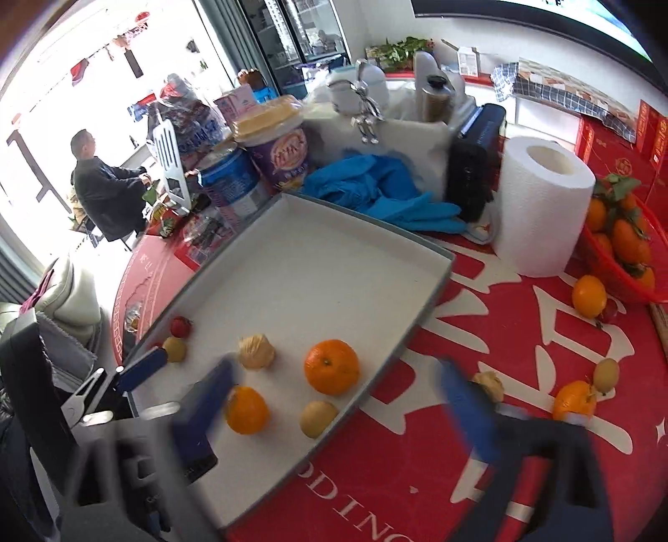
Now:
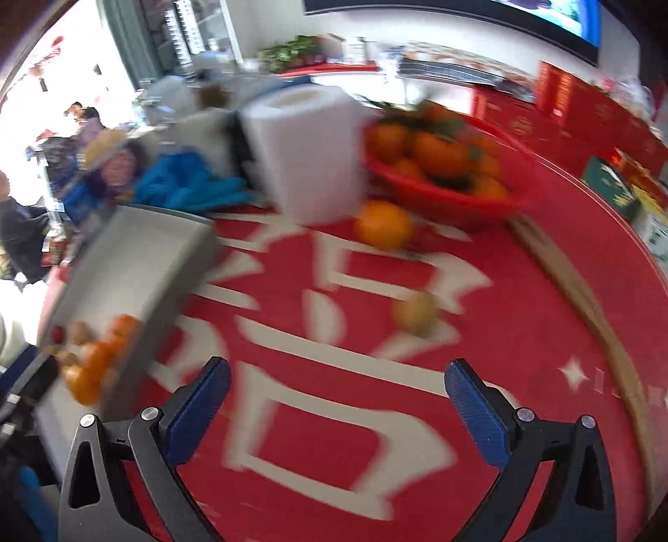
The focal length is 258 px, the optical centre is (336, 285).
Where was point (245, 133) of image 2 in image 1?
[481, 166]
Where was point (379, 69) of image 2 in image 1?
[495, 84]
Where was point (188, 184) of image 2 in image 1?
[393, 195]
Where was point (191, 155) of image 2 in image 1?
[398, 163]
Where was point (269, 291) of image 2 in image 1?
[501, 338]
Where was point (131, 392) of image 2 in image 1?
[338, 431]
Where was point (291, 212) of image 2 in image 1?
[513, 259]
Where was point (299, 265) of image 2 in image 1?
[523, 317]
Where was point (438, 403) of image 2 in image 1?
[598, 442]
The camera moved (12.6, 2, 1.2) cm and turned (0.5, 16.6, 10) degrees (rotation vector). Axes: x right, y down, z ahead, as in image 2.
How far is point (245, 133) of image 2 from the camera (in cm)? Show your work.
Same point in image 1: (481, 166)
Lens distortion: too large to triangulate
Depth by eye ≈ 18.5 cm
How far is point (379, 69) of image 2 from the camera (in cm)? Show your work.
Same point in image 1: (495, 84)
Lens distortion: too large to triangulate
Depth by eye ≈ 103.3 cm
